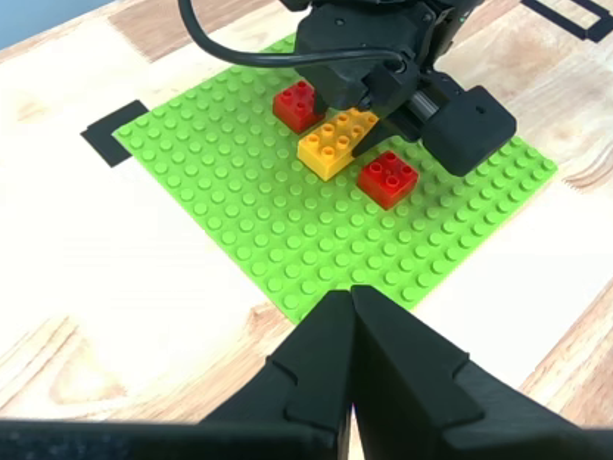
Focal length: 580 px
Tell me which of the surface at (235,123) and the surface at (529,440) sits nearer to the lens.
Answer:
the surface at (529,440)
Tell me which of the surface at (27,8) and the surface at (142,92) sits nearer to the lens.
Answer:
the surface at (142,92)
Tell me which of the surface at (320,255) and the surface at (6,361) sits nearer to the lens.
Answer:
the surface at (6,361)
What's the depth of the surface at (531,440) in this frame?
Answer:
0.042 m
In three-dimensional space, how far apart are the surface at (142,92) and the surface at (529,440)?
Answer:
0.475 m
